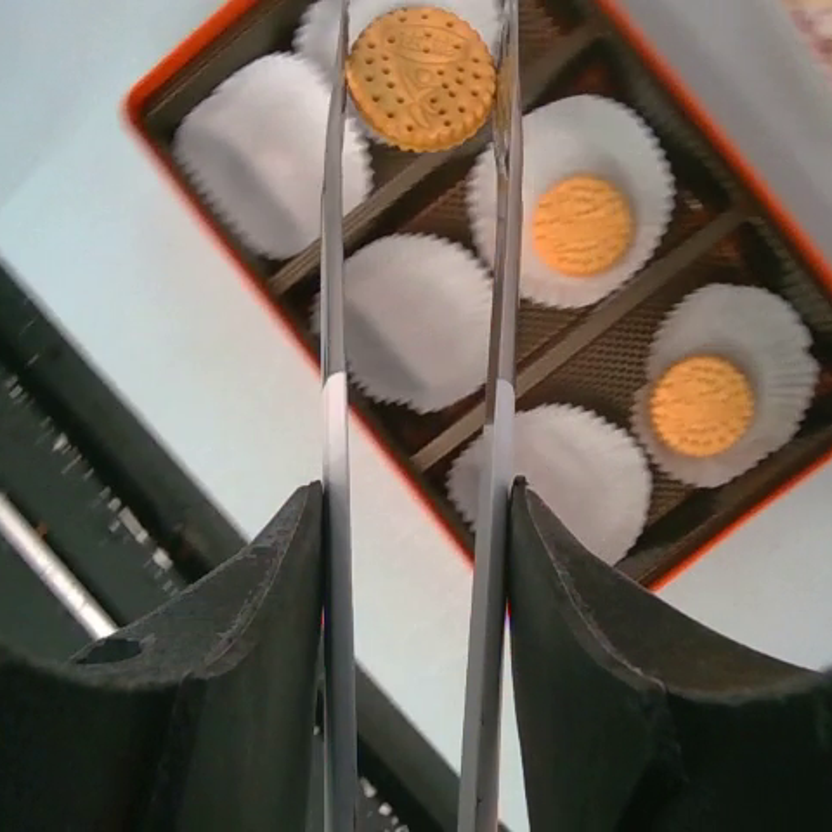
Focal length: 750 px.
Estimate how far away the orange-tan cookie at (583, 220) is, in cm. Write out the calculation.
Actual size ≈ 4.8 cm
Endpoints: (583, 175), (583, 276)
Apparent size = 276 - 175 = 101 px
Depth = focal length × actual size / apparent size = 750 × 4.8 / 101 = 35.6 cm
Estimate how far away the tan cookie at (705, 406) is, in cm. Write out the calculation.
Actual size ≈ 4.8 cm
Endpoints: (650, 406), (753, 406)
Apparent size = 753 - 650 = 103 px
Depth = focal length × actual size / apparent size = 750 × 4.8 / 103 = 35.0 cm
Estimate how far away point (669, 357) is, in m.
0.363
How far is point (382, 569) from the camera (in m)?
0.390
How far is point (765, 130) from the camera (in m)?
0.364
